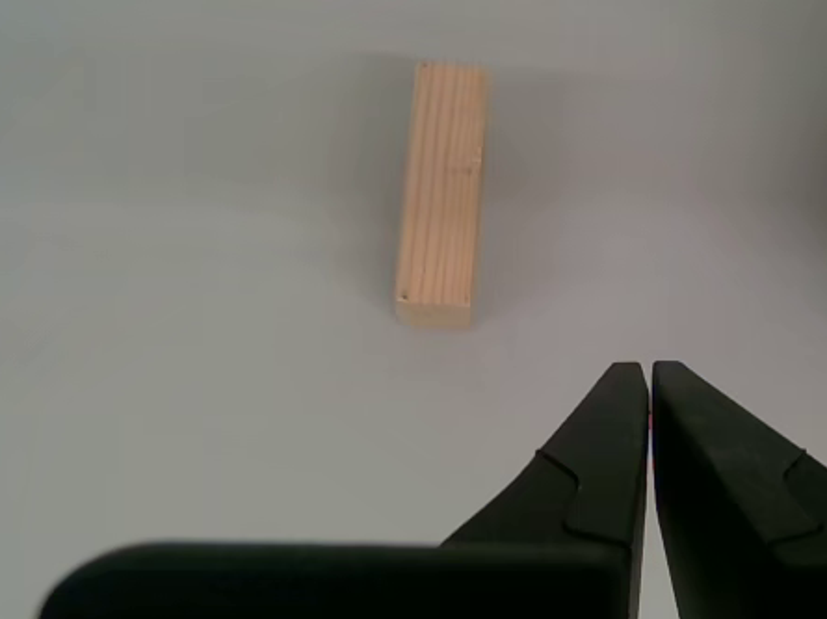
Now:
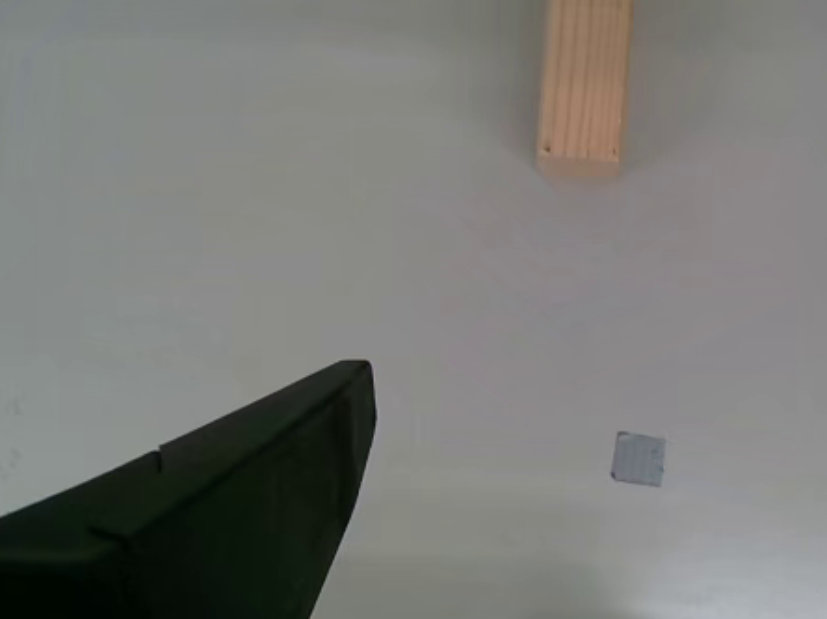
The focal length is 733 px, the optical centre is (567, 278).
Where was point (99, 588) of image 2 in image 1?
on the gripper
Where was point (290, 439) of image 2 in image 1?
on the gripper
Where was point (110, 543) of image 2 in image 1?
on the gripper
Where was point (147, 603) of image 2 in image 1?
on the gripper
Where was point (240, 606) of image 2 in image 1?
on the gripper
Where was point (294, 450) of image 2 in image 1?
on the gripper
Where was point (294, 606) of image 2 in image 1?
on the gripper
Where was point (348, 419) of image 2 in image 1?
on the gripper
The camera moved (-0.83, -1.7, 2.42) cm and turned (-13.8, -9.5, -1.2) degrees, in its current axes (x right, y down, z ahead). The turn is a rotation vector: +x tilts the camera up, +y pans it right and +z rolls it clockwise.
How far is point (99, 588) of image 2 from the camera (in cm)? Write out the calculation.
Match in image 1: it moves with the camera, so can't triangulate
Depth: about 5.4 cm
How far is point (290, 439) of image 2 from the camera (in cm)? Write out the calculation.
Match in image 1: it moves with the camera, so can't triangulate
Depth: about 8.1 cm
